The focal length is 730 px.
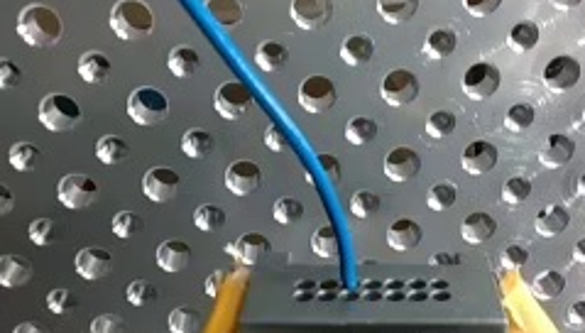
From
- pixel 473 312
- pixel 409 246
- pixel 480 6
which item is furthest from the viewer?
pixel 409 246

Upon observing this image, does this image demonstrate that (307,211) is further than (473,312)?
Yes

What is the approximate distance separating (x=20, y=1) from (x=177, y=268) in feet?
0.243

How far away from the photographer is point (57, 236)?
0.192 meters

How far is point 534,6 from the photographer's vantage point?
0.171m

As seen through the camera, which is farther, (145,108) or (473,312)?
(145,108)

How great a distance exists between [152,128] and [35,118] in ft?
0.087

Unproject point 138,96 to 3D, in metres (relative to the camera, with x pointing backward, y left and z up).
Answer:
(-0.181, 0.037, 0.017)

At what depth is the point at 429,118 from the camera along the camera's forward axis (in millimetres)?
184

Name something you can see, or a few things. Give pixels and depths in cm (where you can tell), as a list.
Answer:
- dark grey connector [373, 309]: 12.0 cm
- blue cable [243, 79]

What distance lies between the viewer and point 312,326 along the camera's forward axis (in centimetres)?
11.9

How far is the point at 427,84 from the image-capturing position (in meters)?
0.178

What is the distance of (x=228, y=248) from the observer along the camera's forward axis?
19.3 cm

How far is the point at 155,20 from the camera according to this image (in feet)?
0.562

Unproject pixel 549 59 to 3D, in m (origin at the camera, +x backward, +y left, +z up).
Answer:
(-0.176, -0.063, 0.026)

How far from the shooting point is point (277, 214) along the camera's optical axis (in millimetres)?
191

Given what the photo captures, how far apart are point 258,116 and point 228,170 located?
0.016m
